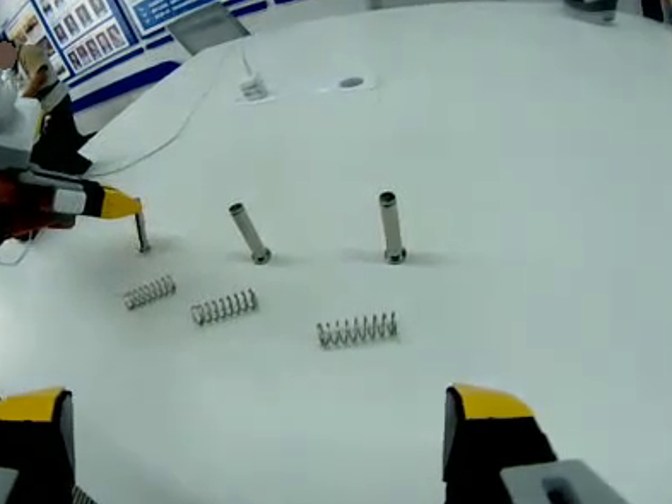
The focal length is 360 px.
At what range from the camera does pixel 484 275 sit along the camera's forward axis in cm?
24.2

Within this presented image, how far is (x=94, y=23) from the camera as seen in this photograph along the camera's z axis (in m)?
2.12

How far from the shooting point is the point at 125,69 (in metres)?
2.49

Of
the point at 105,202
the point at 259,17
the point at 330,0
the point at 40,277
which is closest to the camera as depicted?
the point at 105,202

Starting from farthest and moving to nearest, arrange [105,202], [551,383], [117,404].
[105,202] → [117,404] → [551,383]

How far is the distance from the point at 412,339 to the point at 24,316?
1.440 feet

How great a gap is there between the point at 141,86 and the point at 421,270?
3314mm

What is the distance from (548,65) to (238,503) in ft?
2.10

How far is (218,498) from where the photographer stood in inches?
6.67

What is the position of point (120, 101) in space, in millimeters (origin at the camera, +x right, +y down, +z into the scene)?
(-2036, -1464, 2801)

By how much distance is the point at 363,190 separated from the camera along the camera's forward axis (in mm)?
335

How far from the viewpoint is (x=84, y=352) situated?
0.868ft

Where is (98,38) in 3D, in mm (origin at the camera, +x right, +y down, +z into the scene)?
(-2021, -1912, 2253)

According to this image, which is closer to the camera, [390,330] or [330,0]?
[390,330]

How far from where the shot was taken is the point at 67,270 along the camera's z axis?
0.36 m

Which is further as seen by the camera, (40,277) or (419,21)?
(419,21)

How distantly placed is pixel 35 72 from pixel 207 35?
1.32m

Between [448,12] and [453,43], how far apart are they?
285mm

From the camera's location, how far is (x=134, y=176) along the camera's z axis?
1.610ft

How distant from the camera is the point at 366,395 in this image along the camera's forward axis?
204 mm

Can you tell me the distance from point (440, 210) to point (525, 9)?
2.671ft

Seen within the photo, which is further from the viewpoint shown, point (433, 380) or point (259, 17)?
point (259, 17)

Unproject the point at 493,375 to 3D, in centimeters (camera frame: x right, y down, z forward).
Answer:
(9.7, 7.3, 19.4)
